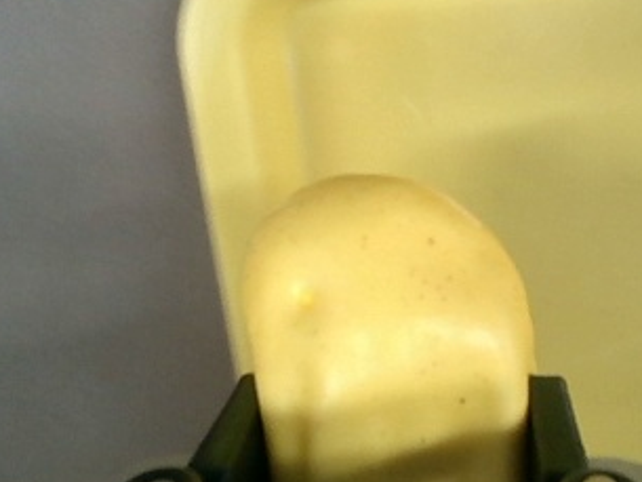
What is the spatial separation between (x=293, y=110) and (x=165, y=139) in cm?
3.8

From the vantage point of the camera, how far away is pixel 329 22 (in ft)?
0.765

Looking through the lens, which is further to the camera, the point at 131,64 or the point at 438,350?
the point at 131,64

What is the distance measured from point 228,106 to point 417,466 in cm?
12.0

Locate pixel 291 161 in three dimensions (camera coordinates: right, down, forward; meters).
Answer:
(-0.008, -0.024, 0.244)

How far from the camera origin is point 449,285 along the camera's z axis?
14.0cm

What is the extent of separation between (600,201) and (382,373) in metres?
0.133

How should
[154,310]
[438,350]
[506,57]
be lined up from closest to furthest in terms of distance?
[438,350]
[506,57]
[154,310]

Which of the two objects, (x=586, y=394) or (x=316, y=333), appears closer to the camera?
(x=316, y=333)

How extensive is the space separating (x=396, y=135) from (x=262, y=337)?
4.29 inches

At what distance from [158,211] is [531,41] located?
0.121 metres

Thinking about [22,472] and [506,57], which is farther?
[22,472]

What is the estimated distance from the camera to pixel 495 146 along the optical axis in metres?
0.240

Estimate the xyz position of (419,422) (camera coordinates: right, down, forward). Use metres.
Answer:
(0.017, 0.030, 0.139)

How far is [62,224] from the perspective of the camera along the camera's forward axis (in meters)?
0.252

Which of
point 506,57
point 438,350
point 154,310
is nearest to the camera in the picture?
point 438,350

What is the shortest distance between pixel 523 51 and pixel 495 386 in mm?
127

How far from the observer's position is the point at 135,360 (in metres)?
0.262

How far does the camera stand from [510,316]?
142 mm

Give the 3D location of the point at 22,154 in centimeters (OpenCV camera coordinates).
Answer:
(-8.4, -2.5, 24.6)

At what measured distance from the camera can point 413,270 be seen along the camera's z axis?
0.462 ft

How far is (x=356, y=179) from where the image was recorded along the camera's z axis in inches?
6.13

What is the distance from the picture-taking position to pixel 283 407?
14.5cm
